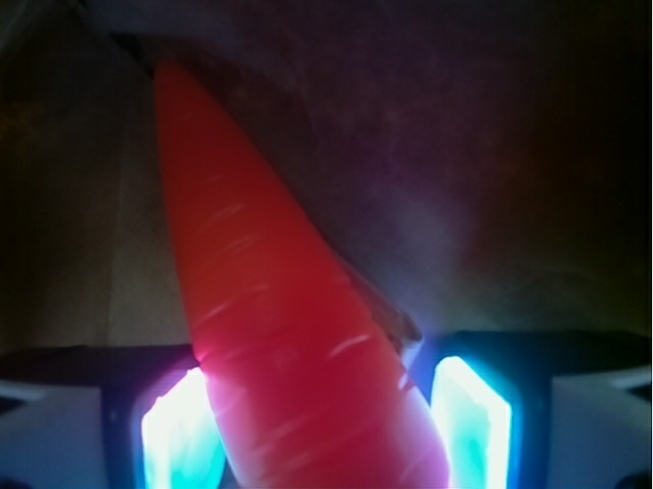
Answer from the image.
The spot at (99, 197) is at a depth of 7.7 cm.
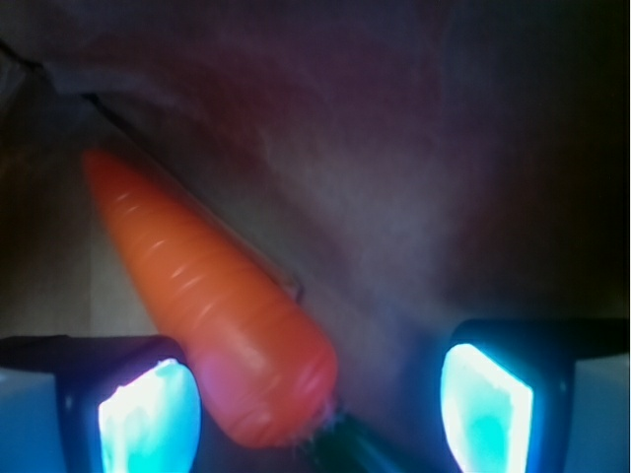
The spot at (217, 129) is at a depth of 8.6 cm.
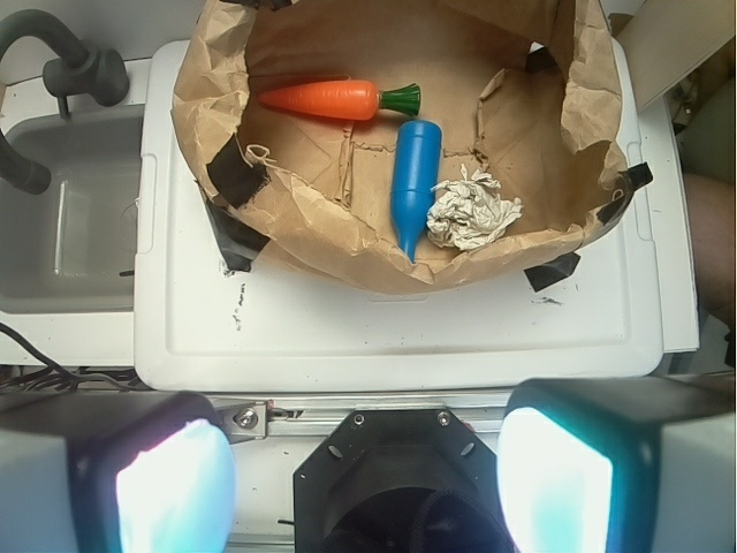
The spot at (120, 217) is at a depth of 31.7 cm.
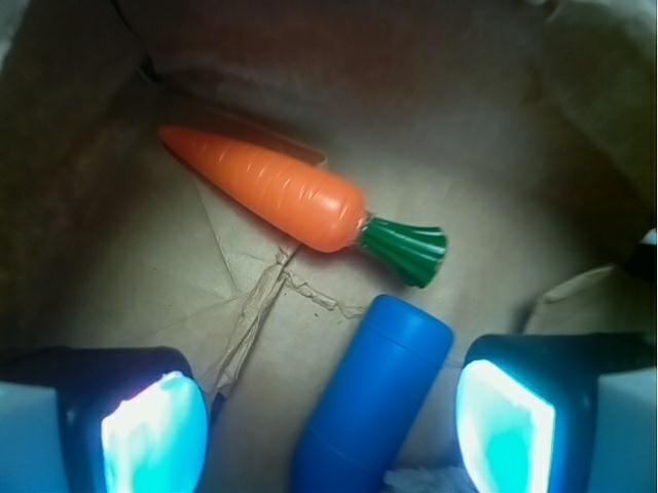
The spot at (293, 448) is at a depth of 13.1 cm.
